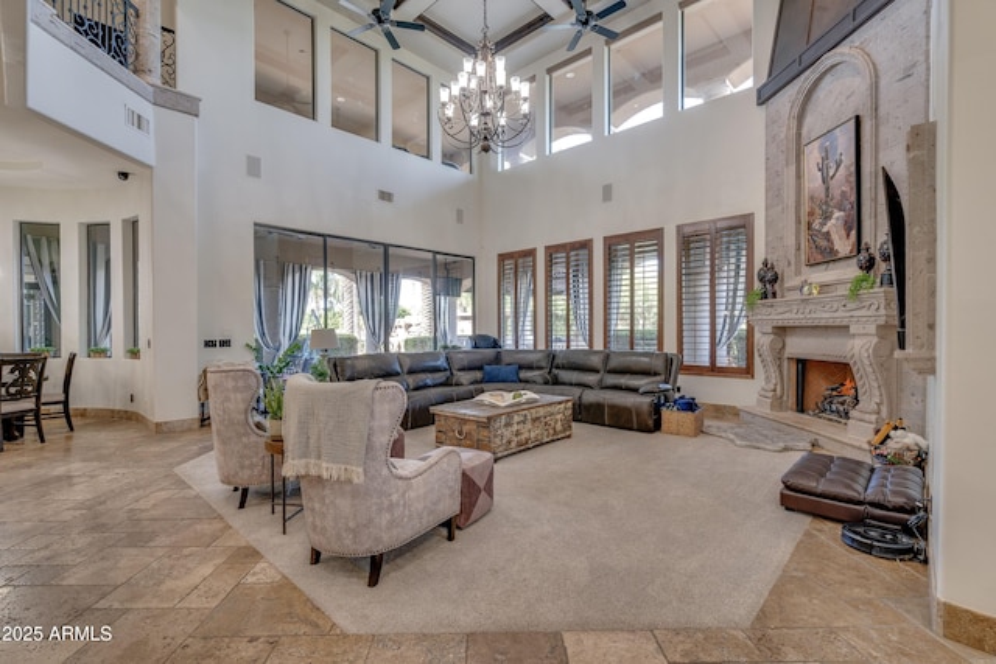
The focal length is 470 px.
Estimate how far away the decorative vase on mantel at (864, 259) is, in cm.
482.4
